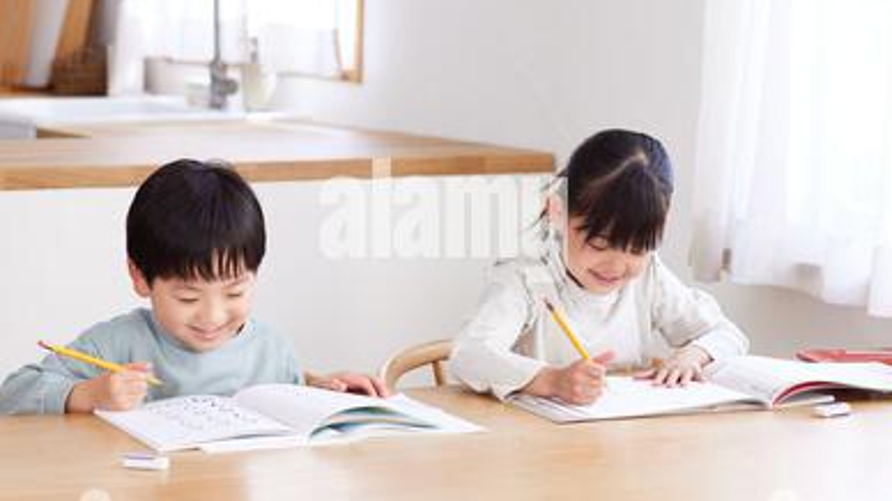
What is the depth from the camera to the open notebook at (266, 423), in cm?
195.1
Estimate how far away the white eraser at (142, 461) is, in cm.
176.0
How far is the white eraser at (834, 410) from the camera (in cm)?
212.3
